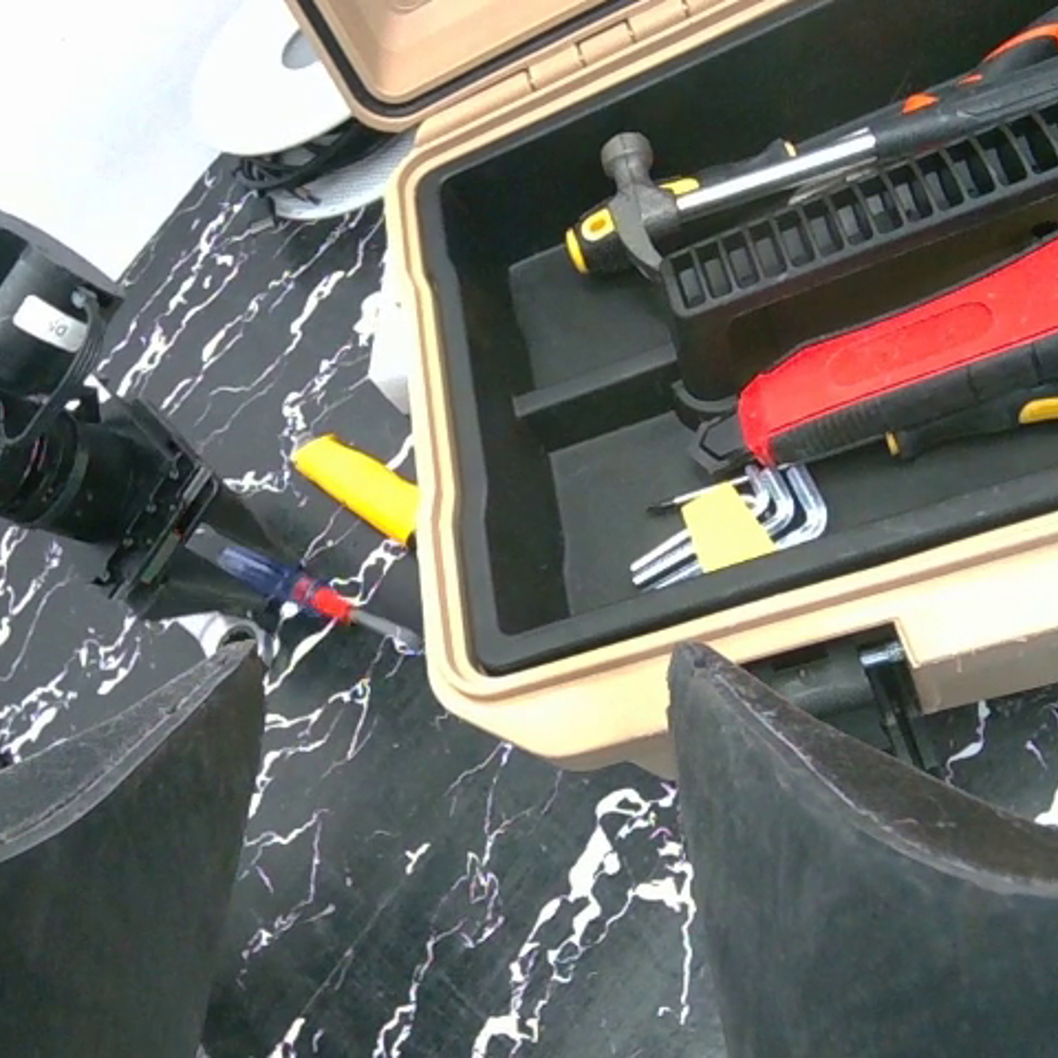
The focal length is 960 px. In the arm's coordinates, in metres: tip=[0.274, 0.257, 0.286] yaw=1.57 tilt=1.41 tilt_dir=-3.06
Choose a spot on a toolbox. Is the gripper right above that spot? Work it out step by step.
Toolbox: pixel (1054, 552)
Going straight down, the gripper lands at: (769, 904)
Gap right in the picture ≈ 0.100 m
Gap up in the picture ≈ 0.043 m
Picture right, in the arm's axes = (cos(yaw), sin(yaw)) = (cos(1.57), sin(1.57)) = (0.001, 1.000)
Picture up, in the arm's axes = (-sin(yaw), cos(yaw)) = (-1.000, 0.001)
Move = gap right × picture right + gap up × picture up = 0.100 × (0.001, 1.000) + 0.043 × (-1.000, 0.001) = (-0.043, 0.100) m
Goal = tip + move = (0.274, 0.257) + (-0.043, 0.100) = (0.231, 0.357) m
Length of the move = √((-0.043)² + 0.100²) = 0.109 m
Lined up (within 0.02 m)? 0.109 ≥ 0.02, so no
